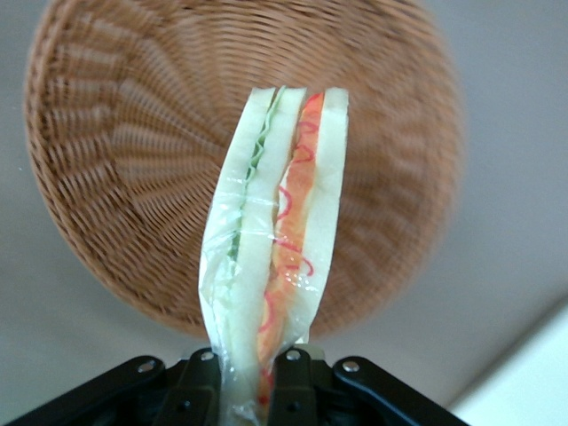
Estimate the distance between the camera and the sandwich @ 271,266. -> 131 mm.
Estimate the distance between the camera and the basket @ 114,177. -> 287 mm.
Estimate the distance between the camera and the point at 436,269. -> 300 mm.
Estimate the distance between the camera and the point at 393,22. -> 201 mm.
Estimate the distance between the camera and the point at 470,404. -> 347 mm.
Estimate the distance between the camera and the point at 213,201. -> 142 mm.
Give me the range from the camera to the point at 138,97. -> 265 mm.
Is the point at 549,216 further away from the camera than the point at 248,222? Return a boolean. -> True
